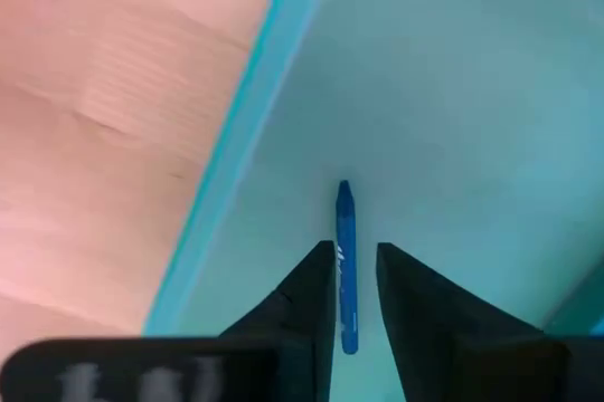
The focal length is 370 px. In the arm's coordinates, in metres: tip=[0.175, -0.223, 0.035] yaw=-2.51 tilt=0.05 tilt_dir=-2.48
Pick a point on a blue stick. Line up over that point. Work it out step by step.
Blue stick: at (346, 202)
Spot straight below the gripper: (339, 202)
Gap right in the image ≈ 0.003 m
Gap up in the image ≈ 0.000 m
Image right, in the arm's axes = (cos(yaw), sin(yaw)) = (cos(-2.51), sin(-2.51)) = (-0.807, -0.590)
Image up, in the arm's axes = (-sin(yaw), cos(yaw)) = (0.590, -0.807)
Move = gap right · image right + gap up · image up = 0.003 · (-0.807, -0.590) + 0.000 · (0.590, -0.807) = (-0.002, -0.002) m
Target = tip + move = (0.175, -0.223) + (-0.002, -0.002) = (0.173, -0.225) m
Distance to move = √((-0.002)² + (-0.002)²) = 0.003 m
Lined up already (within 0.02 m)? 0.003 < 0.02, so yes
